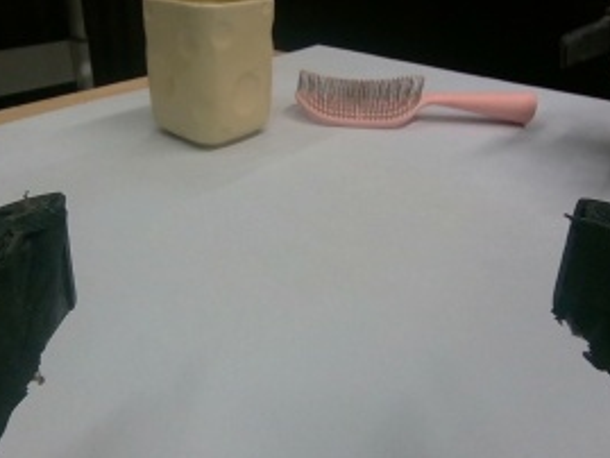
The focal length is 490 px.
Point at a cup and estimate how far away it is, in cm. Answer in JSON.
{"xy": [209, 26], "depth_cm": 34.6}
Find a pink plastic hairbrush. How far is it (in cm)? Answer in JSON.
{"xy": [350, 103], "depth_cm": 46.2}
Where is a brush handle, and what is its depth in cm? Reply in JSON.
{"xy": [502, 105], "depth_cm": 46.3}
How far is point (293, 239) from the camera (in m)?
0.287
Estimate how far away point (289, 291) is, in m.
0.246
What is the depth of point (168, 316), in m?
0.227
